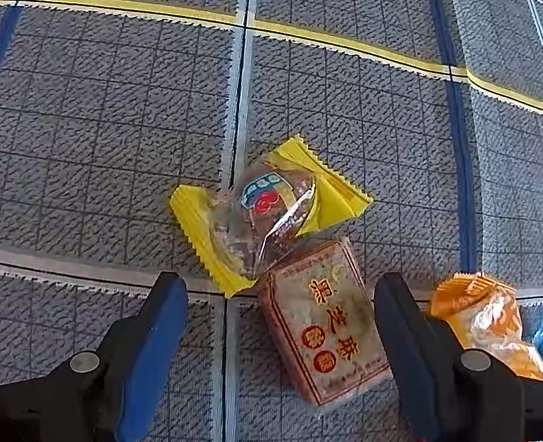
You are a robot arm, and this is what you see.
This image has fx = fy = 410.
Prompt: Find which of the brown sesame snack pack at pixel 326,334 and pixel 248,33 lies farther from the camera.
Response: The farther one is pixel 248,33.

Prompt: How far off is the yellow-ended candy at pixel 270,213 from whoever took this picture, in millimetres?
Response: 122mm.

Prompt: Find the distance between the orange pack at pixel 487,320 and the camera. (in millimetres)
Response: 123mm or so.

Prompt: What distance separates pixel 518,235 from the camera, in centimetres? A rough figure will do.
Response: 18cm or so.

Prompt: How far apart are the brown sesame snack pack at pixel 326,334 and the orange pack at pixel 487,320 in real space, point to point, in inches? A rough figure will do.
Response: roughly 2in

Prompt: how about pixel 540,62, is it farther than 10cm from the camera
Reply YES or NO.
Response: YES

